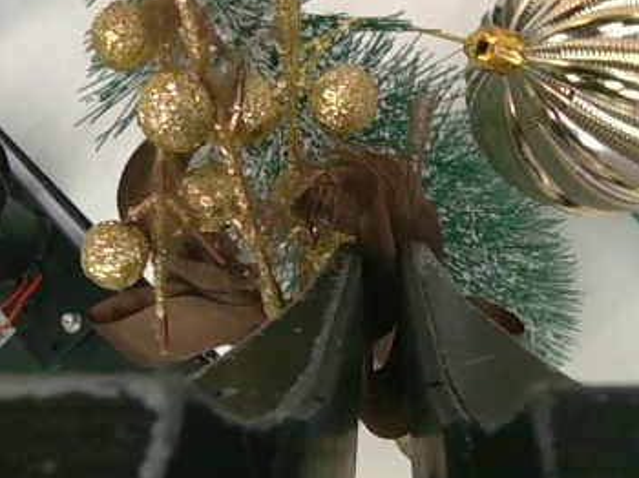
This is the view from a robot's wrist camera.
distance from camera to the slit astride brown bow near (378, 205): 0.148 m
